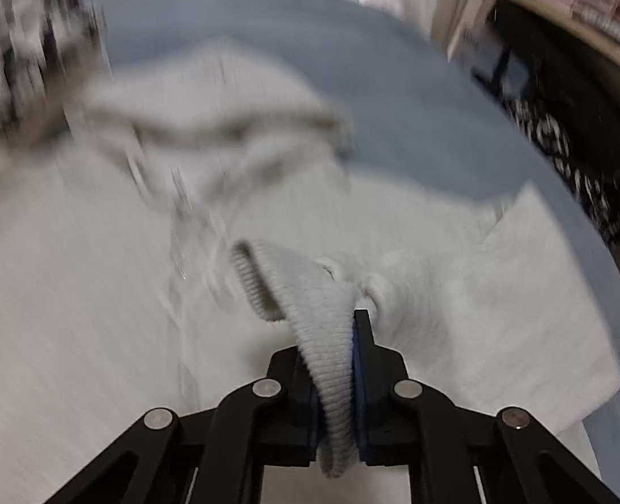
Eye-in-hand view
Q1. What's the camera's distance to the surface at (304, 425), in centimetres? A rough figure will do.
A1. About 7 centimetres.

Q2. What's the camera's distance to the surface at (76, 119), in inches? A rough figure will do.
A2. About 10 inches.

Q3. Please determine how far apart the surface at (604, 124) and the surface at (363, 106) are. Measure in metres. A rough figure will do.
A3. About 0.66 metres.

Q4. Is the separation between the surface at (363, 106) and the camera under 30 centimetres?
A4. No.

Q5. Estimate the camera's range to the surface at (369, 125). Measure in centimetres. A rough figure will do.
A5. About 38 centimetres.

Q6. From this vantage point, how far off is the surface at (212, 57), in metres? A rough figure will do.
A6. About 0.36 metres.

